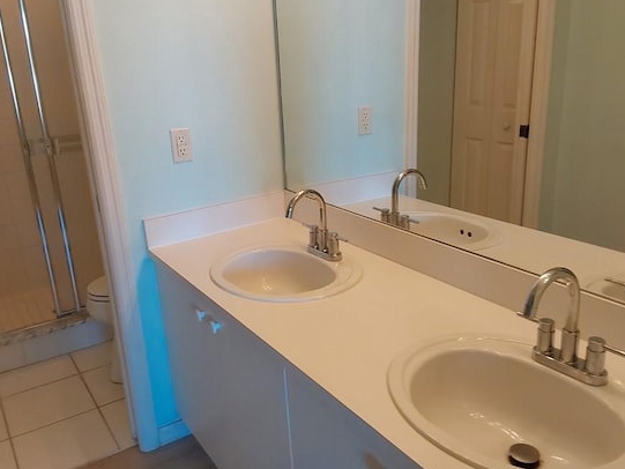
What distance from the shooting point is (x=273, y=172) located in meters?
2.12

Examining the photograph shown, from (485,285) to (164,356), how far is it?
120cm

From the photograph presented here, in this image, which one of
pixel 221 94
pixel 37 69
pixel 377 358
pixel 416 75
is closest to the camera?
pixel 377 358

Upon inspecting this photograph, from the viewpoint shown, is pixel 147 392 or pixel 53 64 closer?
pixel 147 392

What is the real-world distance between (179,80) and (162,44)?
0.40 feet

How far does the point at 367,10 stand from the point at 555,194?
0.94 metres

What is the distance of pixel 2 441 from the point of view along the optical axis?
2.14 meters

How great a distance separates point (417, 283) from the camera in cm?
151

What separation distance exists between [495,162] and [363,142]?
61 cm

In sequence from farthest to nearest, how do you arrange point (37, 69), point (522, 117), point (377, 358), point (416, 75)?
point (37, 69) > point (416, 75) > point (522, 117) > point (377, 358)

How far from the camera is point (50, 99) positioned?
2957mm

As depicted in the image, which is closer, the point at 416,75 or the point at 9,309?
the point at 416,75

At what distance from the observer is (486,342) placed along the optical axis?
3.81 ft

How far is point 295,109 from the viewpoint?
2067 millimetres

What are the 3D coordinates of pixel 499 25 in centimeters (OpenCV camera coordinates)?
(44, -49, 133)

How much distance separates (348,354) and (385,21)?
112cm

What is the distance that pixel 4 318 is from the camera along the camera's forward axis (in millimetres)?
3005

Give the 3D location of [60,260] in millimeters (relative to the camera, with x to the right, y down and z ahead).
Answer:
(-1482, 153, 3263)

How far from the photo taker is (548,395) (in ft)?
3.48

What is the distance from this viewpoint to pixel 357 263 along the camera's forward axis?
1.65 m

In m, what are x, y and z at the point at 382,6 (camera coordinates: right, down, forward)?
(0.22, -0.73, 1.78)

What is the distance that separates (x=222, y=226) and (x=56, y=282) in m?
1.46
